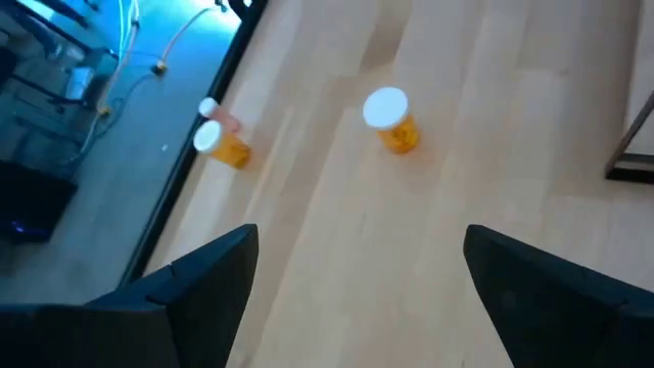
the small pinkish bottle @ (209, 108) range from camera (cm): 46.0
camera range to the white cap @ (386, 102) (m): 0.323
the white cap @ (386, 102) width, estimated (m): 0.043
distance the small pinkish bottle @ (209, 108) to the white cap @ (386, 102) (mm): 263
